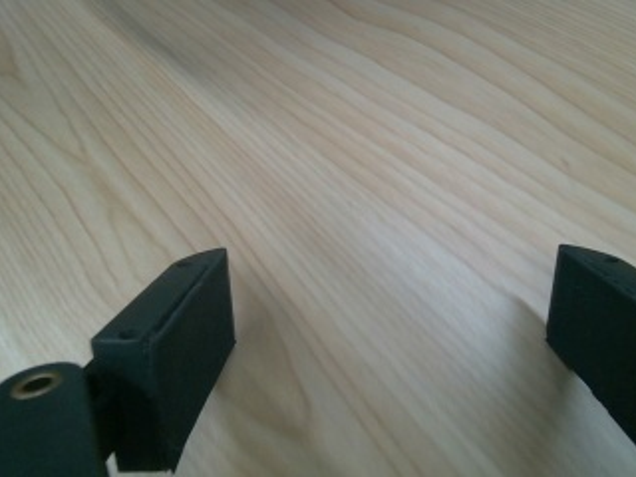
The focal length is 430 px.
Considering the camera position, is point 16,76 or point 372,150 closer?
point 372,150

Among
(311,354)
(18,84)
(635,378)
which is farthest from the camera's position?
(18,84)

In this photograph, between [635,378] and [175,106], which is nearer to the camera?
[635,378]

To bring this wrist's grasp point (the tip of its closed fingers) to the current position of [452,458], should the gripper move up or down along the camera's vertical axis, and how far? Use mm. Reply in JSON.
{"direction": "down", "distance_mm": 40}

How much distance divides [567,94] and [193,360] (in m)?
0.140

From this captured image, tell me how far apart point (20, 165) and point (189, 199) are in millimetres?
56

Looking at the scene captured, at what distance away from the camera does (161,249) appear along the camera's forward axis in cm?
12.1

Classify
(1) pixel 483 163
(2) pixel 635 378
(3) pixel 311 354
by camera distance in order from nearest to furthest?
(2) pixel 635 378 → (3) pixel 311 354 → (1) pixel 483 163

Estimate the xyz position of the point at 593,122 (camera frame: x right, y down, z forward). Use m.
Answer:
(0.089, -0.037, 0.131)

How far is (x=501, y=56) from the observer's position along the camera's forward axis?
0.488ft

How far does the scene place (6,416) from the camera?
55mm

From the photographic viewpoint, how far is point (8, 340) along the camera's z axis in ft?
0.369

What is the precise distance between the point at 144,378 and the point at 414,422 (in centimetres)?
5.9

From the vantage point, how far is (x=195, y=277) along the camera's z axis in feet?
0.261

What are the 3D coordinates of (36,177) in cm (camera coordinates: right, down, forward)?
(-8.4, -1.8, 13.7)

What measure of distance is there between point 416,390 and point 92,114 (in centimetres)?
13.3

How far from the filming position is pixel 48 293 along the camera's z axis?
0.118 metres

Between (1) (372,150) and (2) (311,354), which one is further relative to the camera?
(1) (372,150)

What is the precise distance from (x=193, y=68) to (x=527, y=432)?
0.151 metres

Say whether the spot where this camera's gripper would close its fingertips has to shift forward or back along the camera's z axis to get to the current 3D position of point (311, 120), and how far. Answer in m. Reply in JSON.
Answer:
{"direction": "forward", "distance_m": 0.029}

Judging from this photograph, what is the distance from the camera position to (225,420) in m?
0.097

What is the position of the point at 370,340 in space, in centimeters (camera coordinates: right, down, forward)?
(1.3, 2.5, 10.4)

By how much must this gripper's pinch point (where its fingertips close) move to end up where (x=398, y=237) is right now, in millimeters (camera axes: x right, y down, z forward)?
(4, -7, 6)

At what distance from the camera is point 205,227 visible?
0.124m

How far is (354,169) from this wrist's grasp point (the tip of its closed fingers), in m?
0.033

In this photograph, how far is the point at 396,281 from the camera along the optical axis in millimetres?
111

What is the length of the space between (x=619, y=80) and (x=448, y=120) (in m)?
0.064
